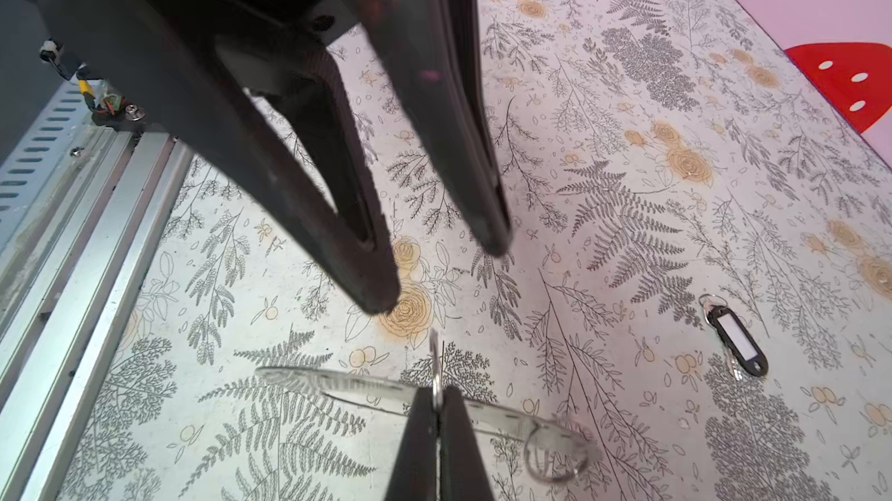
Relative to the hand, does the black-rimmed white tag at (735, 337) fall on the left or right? right
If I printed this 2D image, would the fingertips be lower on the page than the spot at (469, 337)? yes
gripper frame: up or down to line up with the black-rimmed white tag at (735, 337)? down
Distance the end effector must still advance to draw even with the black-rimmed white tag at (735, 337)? 0.139 metres
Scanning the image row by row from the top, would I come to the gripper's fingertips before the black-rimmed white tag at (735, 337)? no
